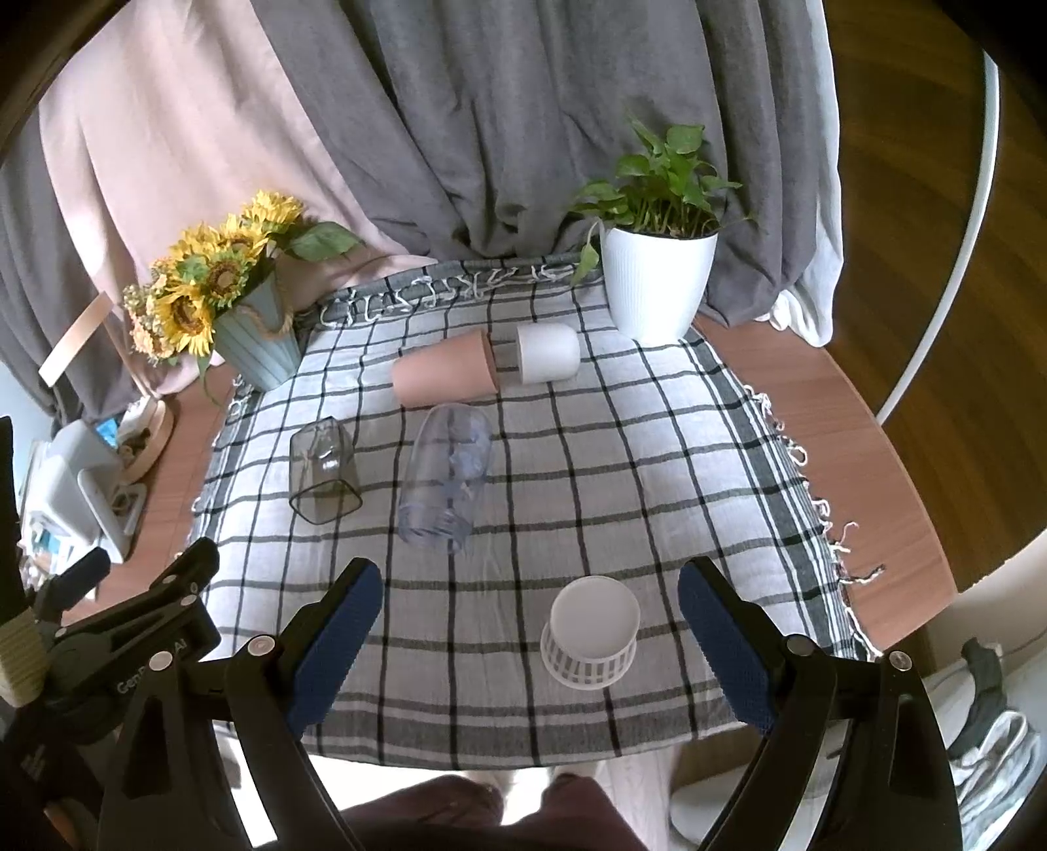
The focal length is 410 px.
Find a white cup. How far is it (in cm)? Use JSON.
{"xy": [547, 354], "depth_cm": 42.1}
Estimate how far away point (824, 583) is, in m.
0.280
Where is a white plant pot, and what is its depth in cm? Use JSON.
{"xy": [658, 289], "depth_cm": 41.8}
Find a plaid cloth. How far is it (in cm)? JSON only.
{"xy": [589, 472], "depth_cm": 38.3}
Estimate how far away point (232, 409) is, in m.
0.511
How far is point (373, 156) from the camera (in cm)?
40.1
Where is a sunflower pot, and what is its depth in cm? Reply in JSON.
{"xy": [259, 347], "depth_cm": 46.0}
